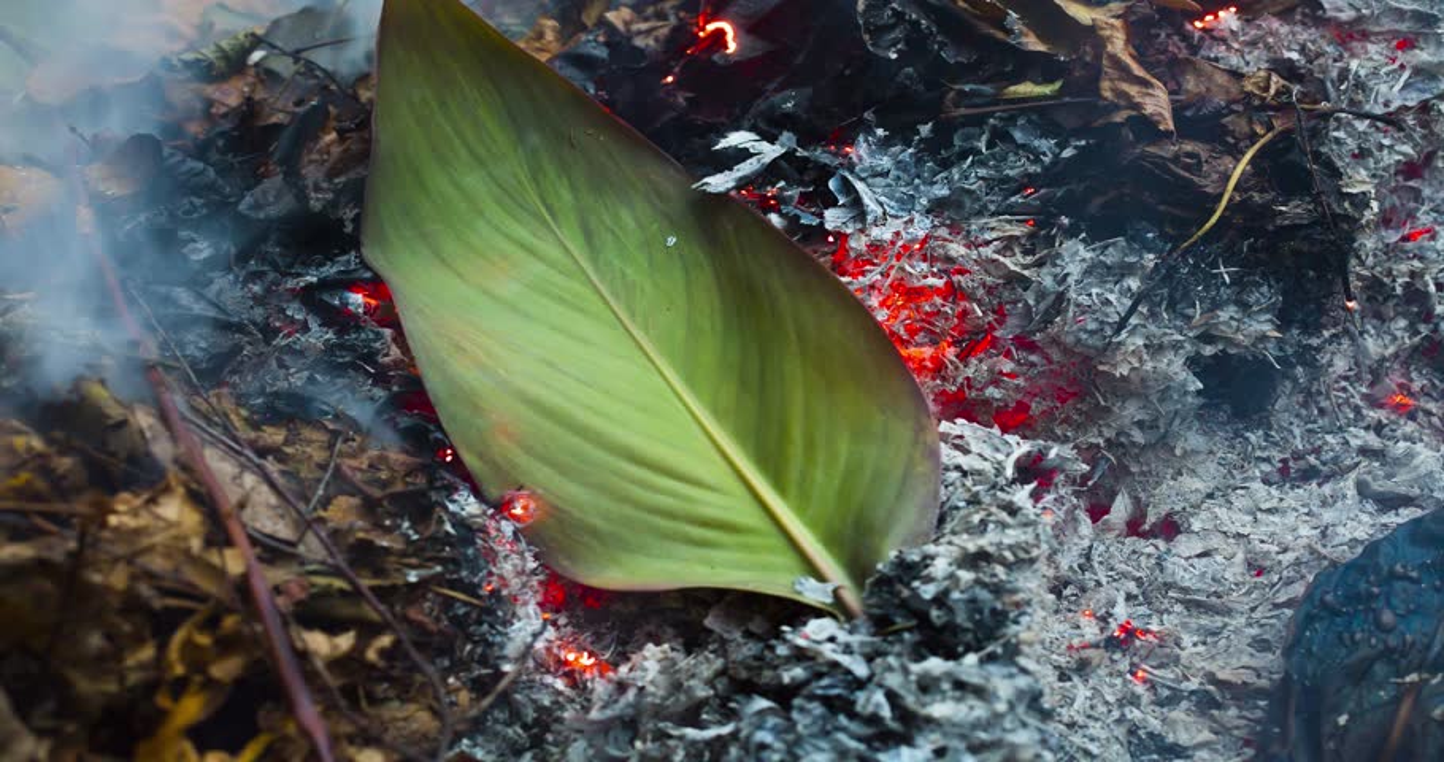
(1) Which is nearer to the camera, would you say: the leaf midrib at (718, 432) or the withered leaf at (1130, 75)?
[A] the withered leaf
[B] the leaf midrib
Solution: B
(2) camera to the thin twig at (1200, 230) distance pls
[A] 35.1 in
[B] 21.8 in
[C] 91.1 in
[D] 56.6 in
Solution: B
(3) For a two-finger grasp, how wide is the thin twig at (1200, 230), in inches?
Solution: 0.2 in
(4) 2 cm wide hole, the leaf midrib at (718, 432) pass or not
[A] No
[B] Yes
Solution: B
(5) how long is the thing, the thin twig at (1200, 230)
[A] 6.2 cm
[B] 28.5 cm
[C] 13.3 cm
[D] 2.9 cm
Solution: C
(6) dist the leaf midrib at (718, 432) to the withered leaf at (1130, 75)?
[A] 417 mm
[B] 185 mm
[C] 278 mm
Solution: C
